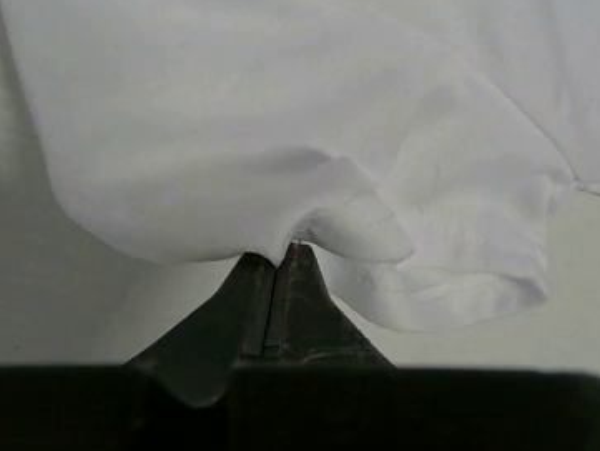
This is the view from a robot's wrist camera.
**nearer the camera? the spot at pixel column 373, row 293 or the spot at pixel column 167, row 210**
spot at pixel column 167, row 210

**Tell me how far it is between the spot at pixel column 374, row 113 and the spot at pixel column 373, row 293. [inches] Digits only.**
2.3

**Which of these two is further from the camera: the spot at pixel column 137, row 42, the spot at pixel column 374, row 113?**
spot at pixel column 374, row 113

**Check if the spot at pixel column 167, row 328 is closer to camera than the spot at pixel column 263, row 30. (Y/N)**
N

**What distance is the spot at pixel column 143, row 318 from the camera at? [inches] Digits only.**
7.2

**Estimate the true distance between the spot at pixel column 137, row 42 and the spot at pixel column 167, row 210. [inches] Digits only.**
1.6

